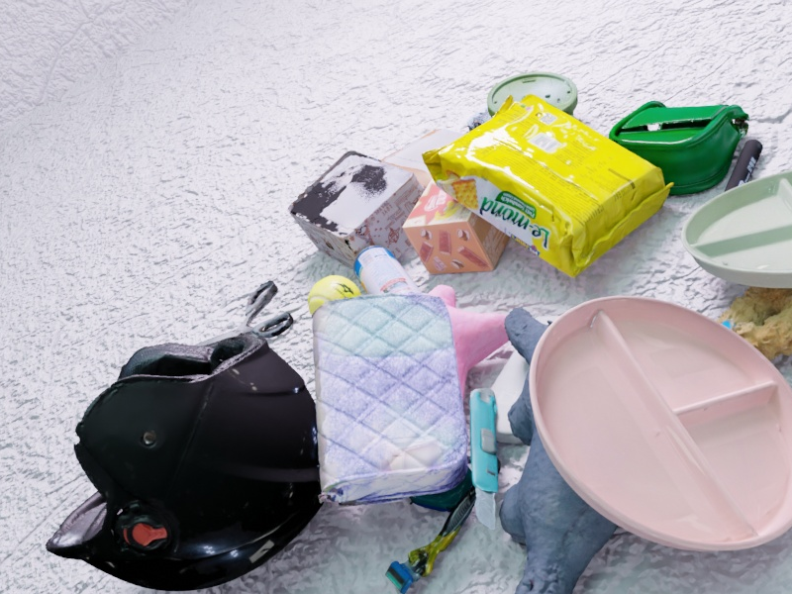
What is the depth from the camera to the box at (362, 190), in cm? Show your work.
Edge pixels: (290, 213), (456, 132)
Real size across the view ~ 24.6 cm
Size in the image = sqrt((456 - 290)**2 + (213 - 132)**2) = 185 px
Focal length ~ 910 px
Distance = focal length * real size / size in the image = 910 * 24.6 / 185 = 121.0 cm
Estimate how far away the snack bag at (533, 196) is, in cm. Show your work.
Edge pixels: (424, 155), (670, 188)
Real size across the view ~ 27.1 cm
Size in the image = sqrt((670 - 424)**2 + (188 - 155)**2) = 248 px
Distance = focal length * real size / size in the image = 910 * 27.1 / 248 = 99.4 cm
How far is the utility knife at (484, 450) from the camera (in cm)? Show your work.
Edge pixels: (482, 387), (486, 526)
Real size across the view ~ 12.1 cm
Size in the image = sqrt((486 - 482)**2 + (526 - 387)**2) = 139 px
Distance = focal length * real size / size in the image = 910 * 12.1 / 139 = 79.2 cm
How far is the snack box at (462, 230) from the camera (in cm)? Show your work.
Edge pixels: (412, 209), (494, 268)
Real size across the view ~ 11.9 cm
Size in the image = sqrt((494 - 412)**2 + (268 - 209)**2) = 101 px
Distance = focal length * real size / size in the image = 910 * 11.9 / 101 = 107.2 cm
